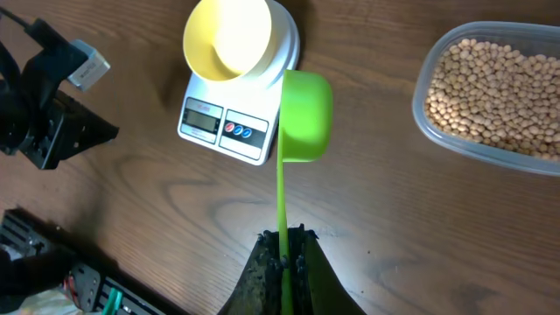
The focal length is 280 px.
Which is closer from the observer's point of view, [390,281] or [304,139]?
[304,139]

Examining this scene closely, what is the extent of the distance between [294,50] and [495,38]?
21.2 centimetres

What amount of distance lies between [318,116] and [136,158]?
436 millimetres

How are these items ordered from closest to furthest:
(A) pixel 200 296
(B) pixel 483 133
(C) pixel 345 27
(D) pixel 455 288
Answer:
(B) pixel 483 133 < (D) pixel 455 288 < (C) pixel 345 27 < (A) pixel 200 296

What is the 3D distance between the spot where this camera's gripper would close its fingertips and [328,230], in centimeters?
28.2

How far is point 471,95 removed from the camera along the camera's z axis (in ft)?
0.860

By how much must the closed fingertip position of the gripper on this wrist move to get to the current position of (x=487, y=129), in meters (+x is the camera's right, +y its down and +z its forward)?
(0.197, -0.059, 0.168)

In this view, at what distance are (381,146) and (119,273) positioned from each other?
0.467 metres

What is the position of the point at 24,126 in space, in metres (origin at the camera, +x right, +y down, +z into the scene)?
(-0.240, -0.028, 0.266)

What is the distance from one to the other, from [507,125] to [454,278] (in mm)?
173

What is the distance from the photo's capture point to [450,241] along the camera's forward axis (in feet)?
1.034

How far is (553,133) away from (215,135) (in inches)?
14.69

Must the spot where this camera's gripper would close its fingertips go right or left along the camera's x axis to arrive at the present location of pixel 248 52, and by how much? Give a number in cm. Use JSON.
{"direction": "left", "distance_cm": 3.8}

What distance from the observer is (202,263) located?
0.423 meters

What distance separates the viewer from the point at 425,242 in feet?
1.061

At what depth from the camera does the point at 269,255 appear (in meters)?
0.081

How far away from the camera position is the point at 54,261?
47.2cm

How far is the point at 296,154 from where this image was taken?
5.14 inches

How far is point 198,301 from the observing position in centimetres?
42.1

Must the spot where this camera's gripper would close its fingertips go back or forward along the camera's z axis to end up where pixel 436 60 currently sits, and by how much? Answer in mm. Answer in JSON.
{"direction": "forward", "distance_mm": 173}

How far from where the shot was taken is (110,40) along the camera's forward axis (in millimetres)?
522

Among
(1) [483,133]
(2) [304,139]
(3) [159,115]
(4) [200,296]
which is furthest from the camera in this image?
(3) [159,115]

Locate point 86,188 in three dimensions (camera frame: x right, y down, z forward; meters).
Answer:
(-0.352, 0.060, 0.518)

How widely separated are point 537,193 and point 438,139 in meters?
0.135

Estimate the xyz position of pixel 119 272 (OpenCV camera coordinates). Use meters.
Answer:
(-0.267, 0.198, 0.477)

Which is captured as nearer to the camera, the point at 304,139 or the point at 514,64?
the point at 304,139
